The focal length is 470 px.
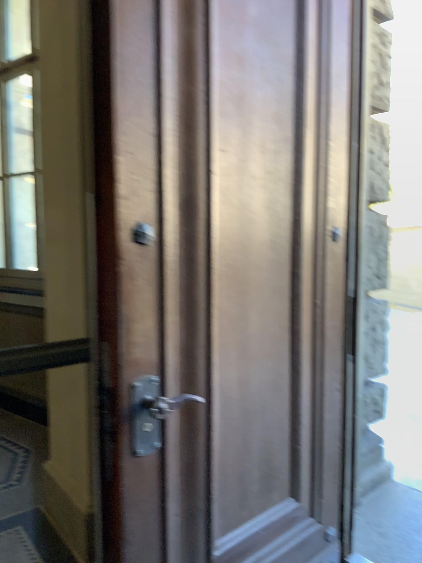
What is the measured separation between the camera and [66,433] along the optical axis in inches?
95.7

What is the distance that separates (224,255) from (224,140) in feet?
1.15

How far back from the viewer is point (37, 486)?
2.97 m

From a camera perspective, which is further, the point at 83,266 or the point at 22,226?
the point at 22,226

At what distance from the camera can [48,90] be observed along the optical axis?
235 centimetres

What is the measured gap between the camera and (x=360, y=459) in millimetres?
2689

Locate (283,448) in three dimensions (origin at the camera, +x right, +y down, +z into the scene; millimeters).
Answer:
(269, 633, 1777)

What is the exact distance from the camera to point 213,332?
1.45m

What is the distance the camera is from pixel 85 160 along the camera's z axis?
6.80 feet

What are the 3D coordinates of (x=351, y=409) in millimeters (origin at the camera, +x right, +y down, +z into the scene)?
(626, 578, 2121)

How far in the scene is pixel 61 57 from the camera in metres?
2.21

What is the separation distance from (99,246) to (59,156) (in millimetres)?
1215

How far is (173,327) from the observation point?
137 centimetres

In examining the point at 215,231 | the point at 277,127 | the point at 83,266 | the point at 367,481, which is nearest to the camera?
the point at 215,231

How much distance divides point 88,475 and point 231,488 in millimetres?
957

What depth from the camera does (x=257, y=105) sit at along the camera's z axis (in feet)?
5.13

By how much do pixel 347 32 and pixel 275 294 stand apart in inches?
44.0

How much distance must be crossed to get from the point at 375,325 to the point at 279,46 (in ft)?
5.65

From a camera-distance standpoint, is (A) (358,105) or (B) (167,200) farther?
(A) (358,105)

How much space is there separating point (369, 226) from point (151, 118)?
1.64 metres

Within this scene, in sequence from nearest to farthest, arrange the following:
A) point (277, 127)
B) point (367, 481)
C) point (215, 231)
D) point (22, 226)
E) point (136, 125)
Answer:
point (136, 125)
point (215, 231)
point (277, 127)
point (367, 481)
point (22, 226)

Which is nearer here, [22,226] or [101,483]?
[101,483]

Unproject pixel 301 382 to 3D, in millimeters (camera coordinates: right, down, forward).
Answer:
(342, 394, 1817)
